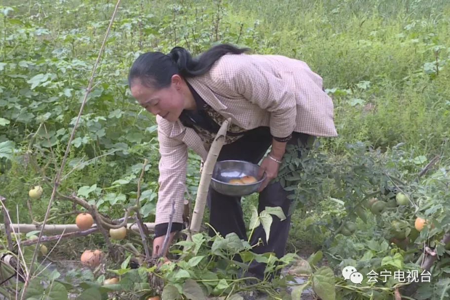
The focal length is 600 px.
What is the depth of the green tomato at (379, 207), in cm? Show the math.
Opposite edges: (370, 206), (386, 206)
Actual size ≈ 6.7 cm
Apparent size = 386 − 370 = 16 px
Distance from the camera = focal length × actual size ÷ apparent size = 600 × 6.7 ÷ 16 = 251.2 cm
